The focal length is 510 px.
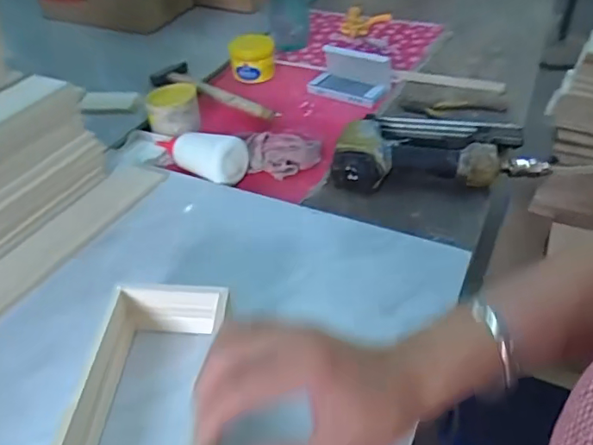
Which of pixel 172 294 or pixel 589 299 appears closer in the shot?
pixel 589 299

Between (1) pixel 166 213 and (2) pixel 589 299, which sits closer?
(2) pixel 589 299

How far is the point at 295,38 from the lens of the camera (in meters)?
1.060

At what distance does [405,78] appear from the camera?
0.865 m

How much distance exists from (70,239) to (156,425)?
326 millimetres

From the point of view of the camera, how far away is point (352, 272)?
1.755 feet

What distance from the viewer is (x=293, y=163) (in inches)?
27.09

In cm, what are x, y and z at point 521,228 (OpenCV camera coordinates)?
(44.8, 1.1, 102.2)

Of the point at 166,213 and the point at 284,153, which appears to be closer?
the point at 166,213

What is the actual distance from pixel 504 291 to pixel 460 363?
71 mm

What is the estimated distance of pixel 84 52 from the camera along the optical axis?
1081 mm

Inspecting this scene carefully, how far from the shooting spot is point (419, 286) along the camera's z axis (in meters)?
0.528

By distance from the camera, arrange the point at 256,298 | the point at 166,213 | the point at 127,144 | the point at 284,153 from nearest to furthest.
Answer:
the point at 256,298
the point at 166,213
the point at 284,153
the point at 127,144

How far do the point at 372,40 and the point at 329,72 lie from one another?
186 mm

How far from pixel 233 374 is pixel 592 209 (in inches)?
36.31

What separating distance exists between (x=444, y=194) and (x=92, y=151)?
1.434 ft

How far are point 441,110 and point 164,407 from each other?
0.581 metres

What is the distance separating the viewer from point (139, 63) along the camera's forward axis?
3.646 feet

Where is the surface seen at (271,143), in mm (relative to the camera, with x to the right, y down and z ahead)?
(-33, -107, 700)

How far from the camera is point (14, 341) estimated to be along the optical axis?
18.78 inches

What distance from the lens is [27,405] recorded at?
426mm

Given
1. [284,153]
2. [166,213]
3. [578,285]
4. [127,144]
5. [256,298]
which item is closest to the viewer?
[578,285]

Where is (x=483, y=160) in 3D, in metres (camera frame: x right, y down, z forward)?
(0.218, -0.072, 0.599)
